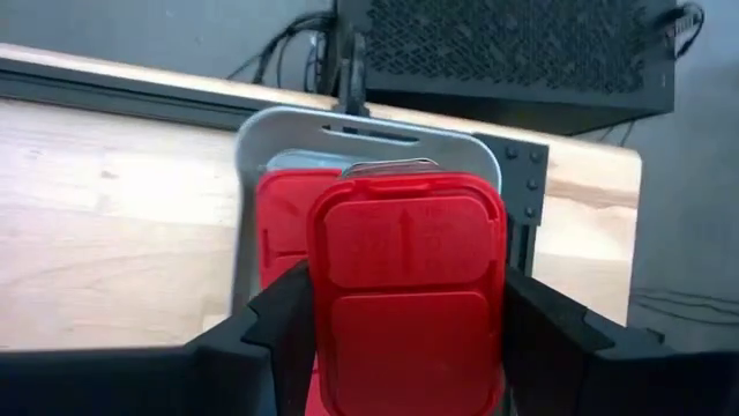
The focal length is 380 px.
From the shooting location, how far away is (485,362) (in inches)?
3.53

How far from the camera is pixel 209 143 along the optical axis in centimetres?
24.2

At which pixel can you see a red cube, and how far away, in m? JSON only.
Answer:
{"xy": [407, 288], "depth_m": 0.088}

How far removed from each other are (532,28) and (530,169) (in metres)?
0.439

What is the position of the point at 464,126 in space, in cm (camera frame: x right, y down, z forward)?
(6.9, -6.2, 27.9)

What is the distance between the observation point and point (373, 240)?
86mm

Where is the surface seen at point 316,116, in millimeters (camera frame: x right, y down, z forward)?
(-26, -44, 176)

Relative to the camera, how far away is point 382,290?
88 mm

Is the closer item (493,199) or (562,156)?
(493,199)

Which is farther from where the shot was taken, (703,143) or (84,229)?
(703,143)

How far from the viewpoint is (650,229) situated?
1233 millimetres

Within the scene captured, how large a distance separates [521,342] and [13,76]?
28.3 centimetres

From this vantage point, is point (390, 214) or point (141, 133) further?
point (141, 133)

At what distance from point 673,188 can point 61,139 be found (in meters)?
1.599

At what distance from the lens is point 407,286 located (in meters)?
0.088

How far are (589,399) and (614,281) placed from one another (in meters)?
0.298

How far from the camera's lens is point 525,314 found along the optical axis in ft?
0.267

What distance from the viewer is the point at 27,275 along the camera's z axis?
22.3 cm
